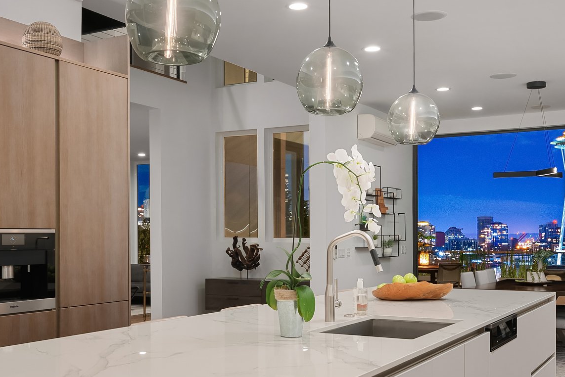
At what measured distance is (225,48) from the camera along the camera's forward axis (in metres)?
5.50

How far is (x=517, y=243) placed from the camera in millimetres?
9269

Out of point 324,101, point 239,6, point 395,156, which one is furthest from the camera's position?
point 395,156

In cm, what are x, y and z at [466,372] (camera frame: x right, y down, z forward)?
(68, 68, 256)

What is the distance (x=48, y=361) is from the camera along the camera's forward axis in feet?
5.92

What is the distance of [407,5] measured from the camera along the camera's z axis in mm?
4557

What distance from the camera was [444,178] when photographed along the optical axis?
9558mm

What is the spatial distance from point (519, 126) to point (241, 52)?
15.1 ft

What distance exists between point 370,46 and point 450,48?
2.16ft

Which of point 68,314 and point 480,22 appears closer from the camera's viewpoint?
point 68,314

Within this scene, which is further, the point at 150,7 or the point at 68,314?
the point at 68,314

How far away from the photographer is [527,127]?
8768 mm

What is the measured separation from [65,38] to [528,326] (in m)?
3.19

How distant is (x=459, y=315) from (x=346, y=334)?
73 cm

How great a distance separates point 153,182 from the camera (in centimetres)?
763

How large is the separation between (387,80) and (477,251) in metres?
3.59

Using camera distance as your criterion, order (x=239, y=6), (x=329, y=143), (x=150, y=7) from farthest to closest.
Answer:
(x=329, y=143), (x=239, y=6), (x=150, y=7)

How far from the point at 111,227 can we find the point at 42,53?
1.06 meters

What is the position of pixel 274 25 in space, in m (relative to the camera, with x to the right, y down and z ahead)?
(-0.06, -1.17, 4.92)

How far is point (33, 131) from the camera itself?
11.5 feet

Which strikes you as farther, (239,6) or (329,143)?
(329,143)

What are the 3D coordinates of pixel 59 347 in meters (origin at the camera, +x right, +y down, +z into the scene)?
(-0.68, 0.48, 2.03)

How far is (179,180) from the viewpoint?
7.91m
